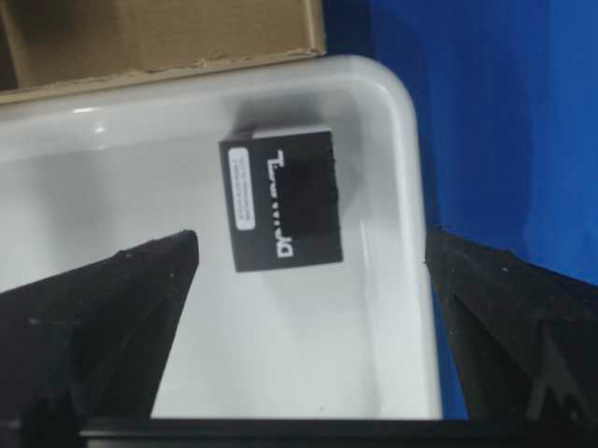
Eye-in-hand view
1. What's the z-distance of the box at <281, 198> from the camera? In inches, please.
The box at <281, 198> appears at a camera distance of 10.3 in.
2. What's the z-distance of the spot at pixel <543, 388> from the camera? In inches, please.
The spot at pixel <543, 388> appears at a camera distance of 3.7 in.
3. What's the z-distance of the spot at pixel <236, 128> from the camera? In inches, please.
The spot at pixel <236, 128> appears at a camera distance of 12.1 in.
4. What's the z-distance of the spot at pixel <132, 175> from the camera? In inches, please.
The spot at pixel <132, 175> appears at a camera distance of 12.3 in.
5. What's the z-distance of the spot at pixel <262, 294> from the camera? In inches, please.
The spot at pixel <262, 294> appears at a camera distance of 12.9 in.
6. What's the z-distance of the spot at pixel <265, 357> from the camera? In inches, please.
The spot at pixel <265, 357> appears at a camera distance of 13.3 in.
